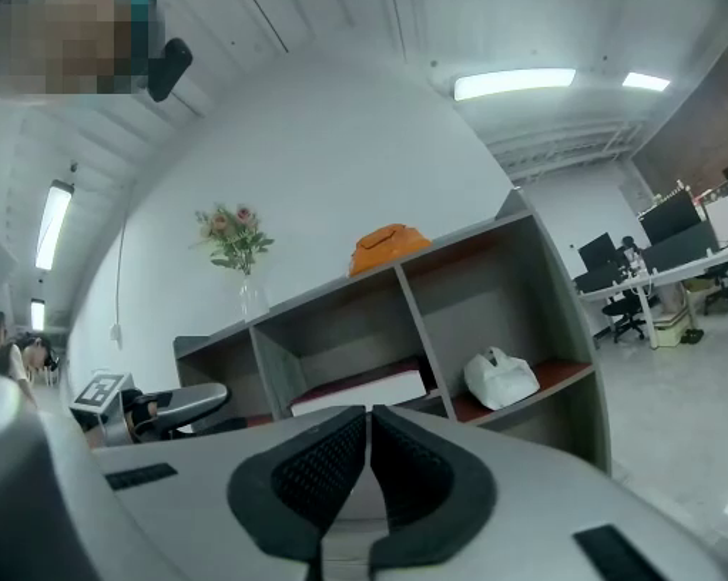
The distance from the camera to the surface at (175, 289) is 72.2 cm.
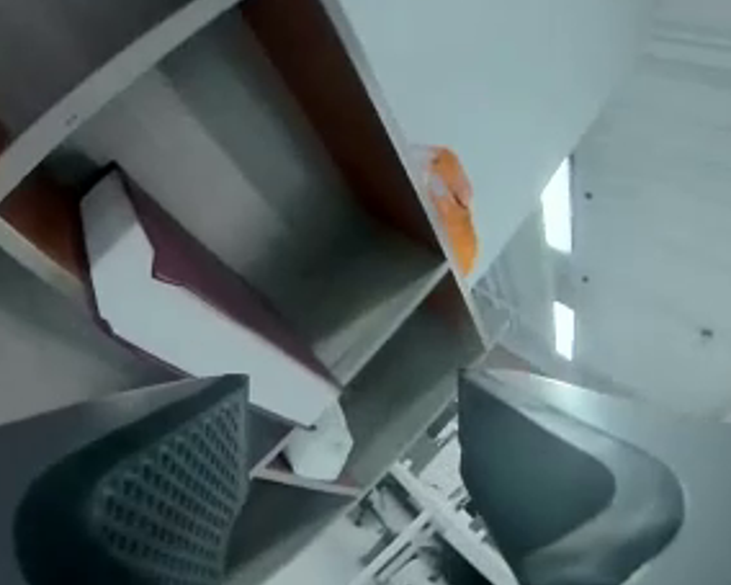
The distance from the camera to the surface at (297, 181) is 37.9 cm.
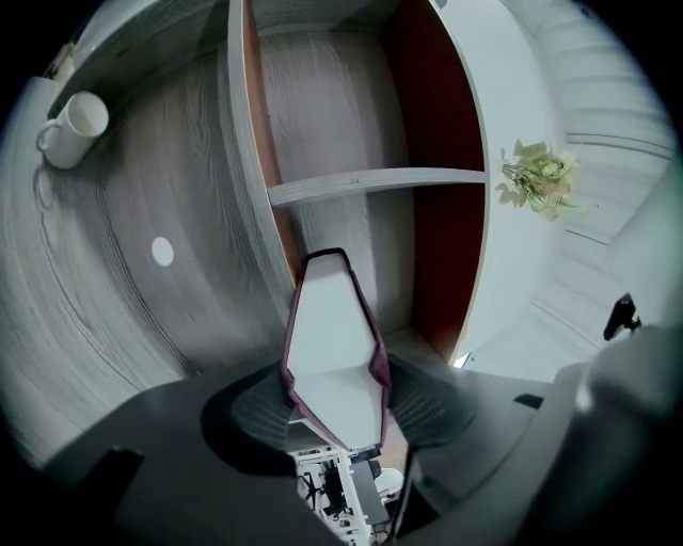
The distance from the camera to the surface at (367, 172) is 9.8 cm.
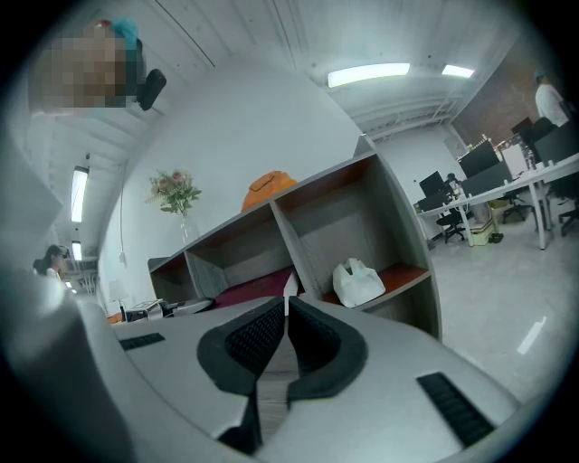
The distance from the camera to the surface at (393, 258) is 32.9 cm.
